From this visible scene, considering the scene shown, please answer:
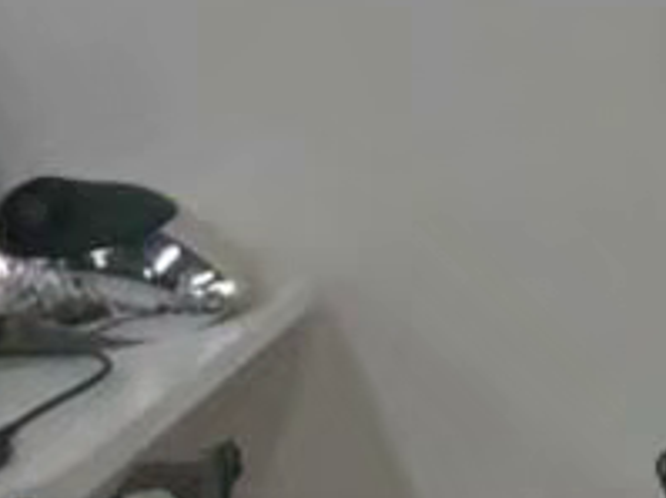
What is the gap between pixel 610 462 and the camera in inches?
29.66

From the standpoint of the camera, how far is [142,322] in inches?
29.08

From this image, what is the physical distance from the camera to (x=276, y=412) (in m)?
0.822

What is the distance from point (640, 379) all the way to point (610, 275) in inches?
2.92

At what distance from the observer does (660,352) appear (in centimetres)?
72.8

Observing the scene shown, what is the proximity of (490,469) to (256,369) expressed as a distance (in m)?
0.185

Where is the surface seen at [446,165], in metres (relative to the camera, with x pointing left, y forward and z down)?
(-0.078, 0.746, -0.057)

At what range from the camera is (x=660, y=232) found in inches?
28.04

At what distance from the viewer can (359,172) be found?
30.13 inches

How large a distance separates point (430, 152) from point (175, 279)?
0.190m

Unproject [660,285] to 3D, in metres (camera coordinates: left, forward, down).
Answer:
(-0.218, 0.719, 0.024)

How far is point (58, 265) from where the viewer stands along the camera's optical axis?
29.48 inches

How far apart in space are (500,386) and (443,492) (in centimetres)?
9.2

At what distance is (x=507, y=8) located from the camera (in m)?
0.713

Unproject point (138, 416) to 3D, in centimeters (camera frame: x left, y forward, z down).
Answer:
(9.3, 54.6, 8.0)

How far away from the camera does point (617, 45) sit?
2.286ft

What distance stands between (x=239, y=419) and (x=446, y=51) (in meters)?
0.312
